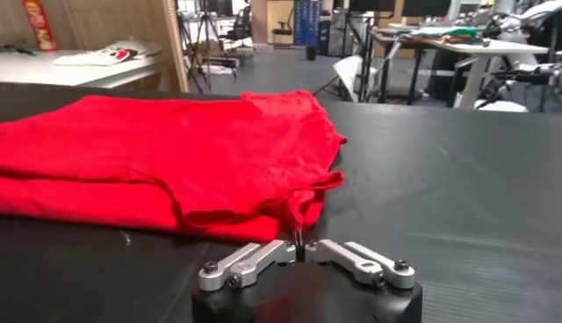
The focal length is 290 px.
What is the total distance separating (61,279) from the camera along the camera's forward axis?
21.1 centimetres

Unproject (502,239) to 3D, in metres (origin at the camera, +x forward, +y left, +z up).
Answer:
(0.241, -0.185, -0.061)

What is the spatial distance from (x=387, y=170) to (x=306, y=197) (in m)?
0.136

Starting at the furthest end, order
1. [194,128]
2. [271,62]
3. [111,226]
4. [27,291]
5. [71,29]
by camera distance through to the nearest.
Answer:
[271,62]
[71,29]
[194,128]
[111,226]
[27,291]

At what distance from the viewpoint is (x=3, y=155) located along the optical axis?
0.328 m

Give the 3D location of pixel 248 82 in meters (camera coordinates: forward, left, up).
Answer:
(4.094, 0.479, 1.180)

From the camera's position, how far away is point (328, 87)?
3769 mm

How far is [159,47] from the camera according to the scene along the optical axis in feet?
3.914

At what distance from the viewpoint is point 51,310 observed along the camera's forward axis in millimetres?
190

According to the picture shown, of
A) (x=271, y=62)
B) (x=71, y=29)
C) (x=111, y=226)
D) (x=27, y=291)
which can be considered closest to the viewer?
(x=27, y=291)

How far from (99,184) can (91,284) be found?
0.119 metres

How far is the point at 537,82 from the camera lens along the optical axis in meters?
1.158

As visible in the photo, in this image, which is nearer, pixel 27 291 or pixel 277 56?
pixel 27 291

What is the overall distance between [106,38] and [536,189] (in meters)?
1.704

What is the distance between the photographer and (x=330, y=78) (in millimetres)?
4348

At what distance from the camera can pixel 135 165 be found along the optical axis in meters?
0.315

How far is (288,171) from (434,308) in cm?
16.7

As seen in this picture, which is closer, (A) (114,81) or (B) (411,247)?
(B) (411,247)

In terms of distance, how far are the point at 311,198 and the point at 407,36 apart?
6.409 feet

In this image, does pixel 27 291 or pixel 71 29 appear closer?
pixel 27 291

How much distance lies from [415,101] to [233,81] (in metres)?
2.462

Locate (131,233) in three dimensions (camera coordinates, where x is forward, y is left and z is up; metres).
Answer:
(0.252, 0.133, -0.060)

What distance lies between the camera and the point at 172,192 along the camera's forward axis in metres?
0.270
